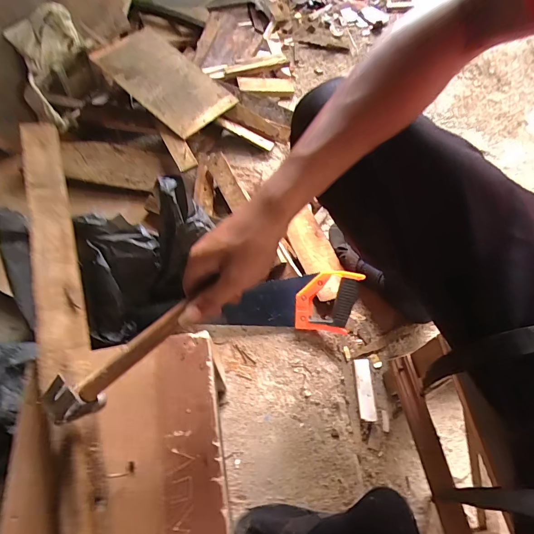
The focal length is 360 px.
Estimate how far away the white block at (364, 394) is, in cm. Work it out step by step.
Endpoints: (360, 358), (369, 422)
Actual size: about 11.8 cm
Apparent size = sqrt((369 - 360)^2 + (422 - 358)^2) = 65 px
Depth = focal length * actual size / apparent size = 360 * 11.8 / 65 = 65.4 cm
